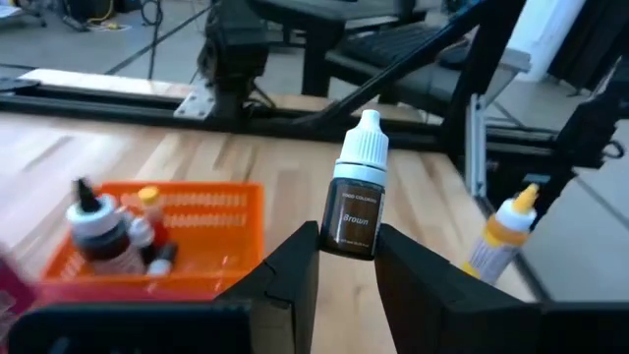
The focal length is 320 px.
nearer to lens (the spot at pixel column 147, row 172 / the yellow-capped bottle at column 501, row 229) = the yellow-capped bottle at column 501, row 229
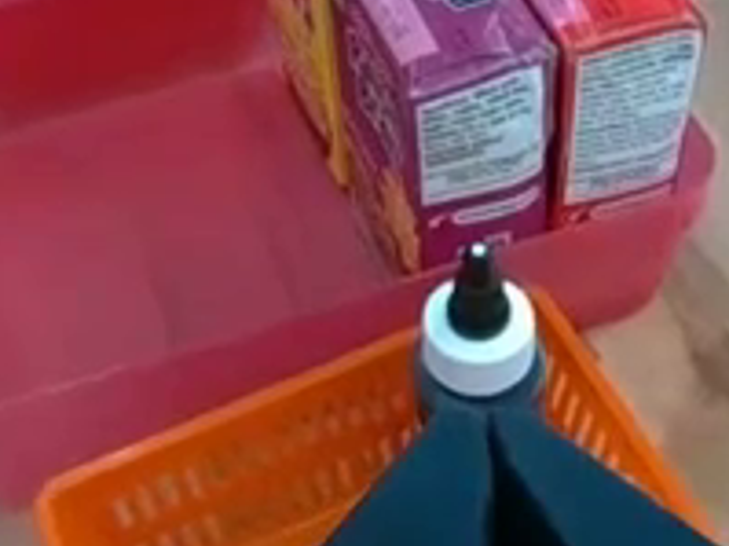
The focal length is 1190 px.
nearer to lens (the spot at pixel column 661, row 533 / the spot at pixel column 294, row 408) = the spot at pixel column 661, row 533
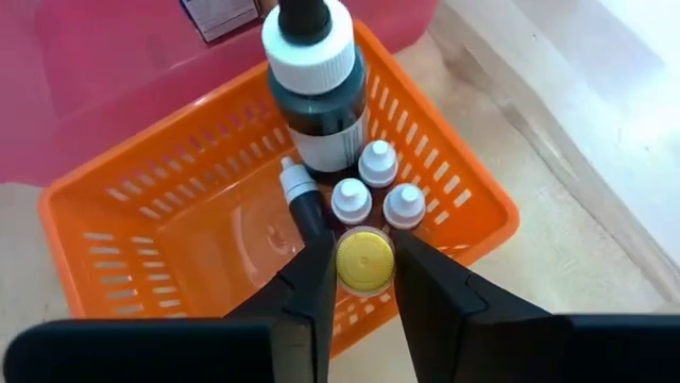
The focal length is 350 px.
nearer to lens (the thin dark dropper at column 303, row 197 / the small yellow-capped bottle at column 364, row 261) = the small yellow-capped bottle
